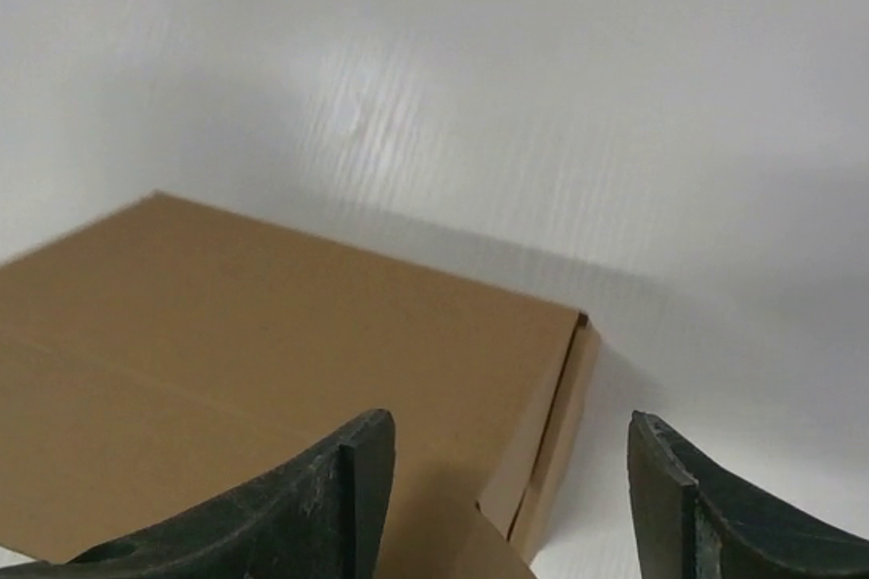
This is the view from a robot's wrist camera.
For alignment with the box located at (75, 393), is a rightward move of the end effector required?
no

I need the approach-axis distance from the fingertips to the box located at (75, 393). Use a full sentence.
Counting only the direction the gripper points, the box located at (75, 393) is ahead of the jaw tips by 21 millimetres.

